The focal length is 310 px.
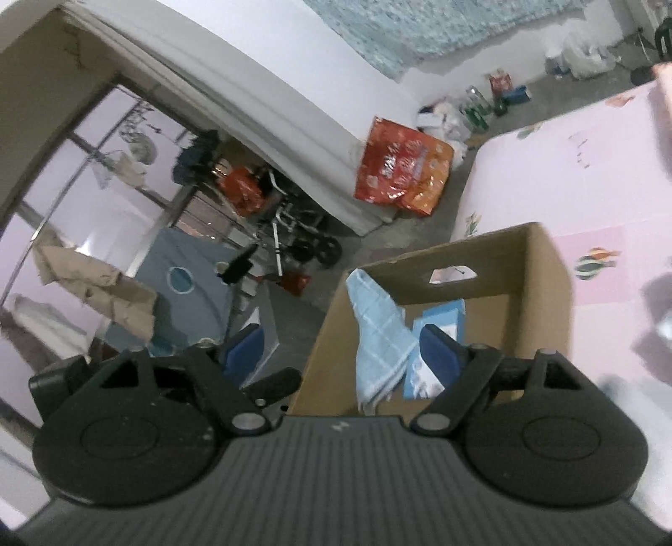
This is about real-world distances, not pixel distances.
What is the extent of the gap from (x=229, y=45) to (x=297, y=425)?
1.724 meters

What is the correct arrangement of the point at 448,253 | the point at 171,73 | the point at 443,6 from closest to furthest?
1. the point at 448,253
2. the point at 443,6
3. the point at 171,73

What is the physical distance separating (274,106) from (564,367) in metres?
1.681

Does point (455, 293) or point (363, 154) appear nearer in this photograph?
point (455, 293)

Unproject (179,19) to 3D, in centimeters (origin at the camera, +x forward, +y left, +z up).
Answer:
(108.4, 84.1, 128.0)

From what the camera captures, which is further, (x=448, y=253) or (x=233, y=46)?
(x=233, y=46)

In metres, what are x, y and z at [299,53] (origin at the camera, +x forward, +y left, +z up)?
(1.401, 0.231, 1.142)

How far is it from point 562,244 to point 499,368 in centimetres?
39.8

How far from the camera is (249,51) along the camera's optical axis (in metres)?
1.271

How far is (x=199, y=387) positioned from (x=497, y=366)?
83mm

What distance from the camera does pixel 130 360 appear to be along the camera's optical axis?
0.075m

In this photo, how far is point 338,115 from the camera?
1542 mm

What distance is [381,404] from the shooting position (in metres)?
0.419

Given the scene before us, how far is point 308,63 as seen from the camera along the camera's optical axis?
143.3cm

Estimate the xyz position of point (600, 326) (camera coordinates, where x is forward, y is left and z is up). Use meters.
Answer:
(0.269, -0.299, -0.069)

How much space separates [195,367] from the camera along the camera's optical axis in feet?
0.259

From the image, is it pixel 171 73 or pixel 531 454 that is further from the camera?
pixel 171 73

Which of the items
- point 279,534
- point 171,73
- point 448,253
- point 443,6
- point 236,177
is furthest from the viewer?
point 236,177

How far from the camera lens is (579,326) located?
0.295 m

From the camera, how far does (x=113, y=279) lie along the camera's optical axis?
1519 mm

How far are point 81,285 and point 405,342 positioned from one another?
210.6 cm

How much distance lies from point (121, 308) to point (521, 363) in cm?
225.1

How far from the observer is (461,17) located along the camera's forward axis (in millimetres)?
958
